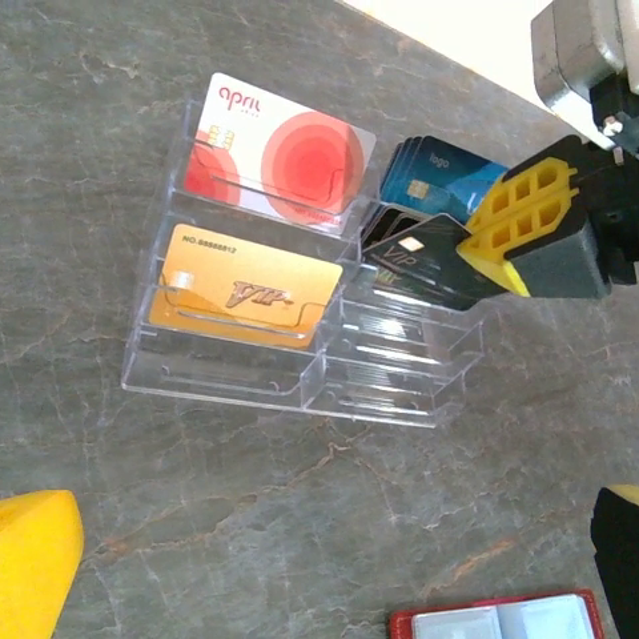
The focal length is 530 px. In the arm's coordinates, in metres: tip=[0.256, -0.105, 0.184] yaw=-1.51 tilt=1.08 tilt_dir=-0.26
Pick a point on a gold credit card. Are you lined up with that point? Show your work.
Gold credit card: at (242, 285)
Spot straight below the gripper: (133, 582)
Offset right in the image ≈ 0.018 m
Offset up in the image ≈ 0.129 m
Image right, in the arm's axes = (cos(yaw), sin(yaw)) = (cos(-1.51), sin(-1.51)) = (0.061, -0.998)
Image up, in the arm's axes = (-sin(yaw), cos(yaw)) = (0.998, 0.061)
Move = offset right * image right + offset up * image up = 0.018 * (0.061, -0.998) + 0.129 * (0.998, 0.061) = (0.130, -0.010) m
New position = tip + move = (0.256, -0.105) + (0.130, -0.010) = (0.386, -0.115) m
Distance to move = sqrt(0.130^2 + (-0.010)^2) = 0.130 m
Lined up (within 0.02 m)? 0.130 >= 0.02, so no
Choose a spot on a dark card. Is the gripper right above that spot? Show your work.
Dark card: at (420, 256)
Spot straight below the gripper: (133, 582)
Offset right in the image ≈ 0.098 m
Offset up in the image ≈ 0.151 m
Image right, in the arm's axes = (cos(yaw), sin(yaw)) = (cos(-1.51), sin(-1.51)) = (0.061, -0.998)
Image up, in the arm's axes = (-sin(yaw), cos(yaw)) = (0.998, 0.061)
Move = offset right * image right + offset up * image up = 0.098 * (0.061, -0.998) + 0.151 * (0.998, 0.061) = (0.157, -0.089) m
New position = tip + move = (0.256, -0.105) + (0.157, -0.089) = (0.413, -0.194) m
Distance to move = sqrt(0.157^2 + (-0.089)^2) = 0.180 m
Lined up (within 0.02 m)? 0.180 >= 0.02, so no
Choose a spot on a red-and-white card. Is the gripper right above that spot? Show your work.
Red-and-white card: at (284, 157)
Spot straight below the gripper: (133, 582)
Offset right in the image ≈ 0.019 m
Offset up in the image ≈ 0.180 m
Image right, in the arm's axes = (cos(yaw), sin(yaw)) = (cos(-1.51), sin(-1.51)) = (0.061, -0.998)
Image up, in the arm's axes = (-sin(yaw), cos(yaw)) = (0.998, 0.061)
Move = offset right * image right + offset up * image up = 0.019 * (0.061, -0.998) + 0.180 * (0.998, 0.061) = (0.181, -0.008) m
New position = tip + move = (0.256, -0.105) + (0.181, -0.008) = (0.437, -0.113) m
Distance to move = sqrt(0.181^2 + (-0.008)^2) = 0.181 m
Lined up (within 0.02 m)? 0.181 >= 0.02, so no
